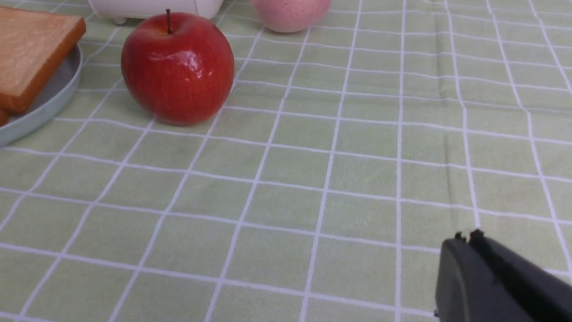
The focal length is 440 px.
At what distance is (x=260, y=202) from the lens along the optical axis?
282 mm

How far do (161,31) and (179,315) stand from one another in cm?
19.0

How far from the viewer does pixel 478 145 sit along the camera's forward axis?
0.318 m

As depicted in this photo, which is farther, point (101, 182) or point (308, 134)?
point (308, 134)

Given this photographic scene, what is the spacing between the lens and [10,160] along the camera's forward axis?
31.6 centimetres

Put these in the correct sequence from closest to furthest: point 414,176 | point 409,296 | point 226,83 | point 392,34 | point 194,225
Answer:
1. point 409,296
2. point 194,225
3. point 414,176
4. point 226,83
5. point 392,34

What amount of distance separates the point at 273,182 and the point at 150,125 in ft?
0.379

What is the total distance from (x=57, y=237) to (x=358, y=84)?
10.00 inches

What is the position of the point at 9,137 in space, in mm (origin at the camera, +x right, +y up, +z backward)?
(-197, 17, -321)

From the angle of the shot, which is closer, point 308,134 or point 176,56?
point 176,56

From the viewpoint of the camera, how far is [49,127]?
34.2cm

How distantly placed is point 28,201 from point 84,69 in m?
0.159

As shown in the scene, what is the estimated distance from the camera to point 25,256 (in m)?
0.257

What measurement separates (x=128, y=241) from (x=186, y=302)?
56 mm

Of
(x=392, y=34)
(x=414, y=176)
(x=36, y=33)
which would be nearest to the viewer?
(x=414, y=176)

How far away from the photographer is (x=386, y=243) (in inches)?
10.11

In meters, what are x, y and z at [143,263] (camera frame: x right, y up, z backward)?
(-0.080, -0.058, -0.251)

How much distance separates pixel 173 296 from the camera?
9.27 inches

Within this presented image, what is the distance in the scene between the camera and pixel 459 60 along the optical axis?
405 mm

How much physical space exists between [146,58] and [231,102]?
8.4 centimetres

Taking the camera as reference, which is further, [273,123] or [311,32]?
[311,32]

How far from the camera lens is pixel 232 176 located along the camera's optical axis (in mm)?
300

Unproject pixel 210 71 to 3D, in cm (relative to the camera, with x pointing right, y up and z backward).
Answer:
(-5.2, 6.2, -30.7)
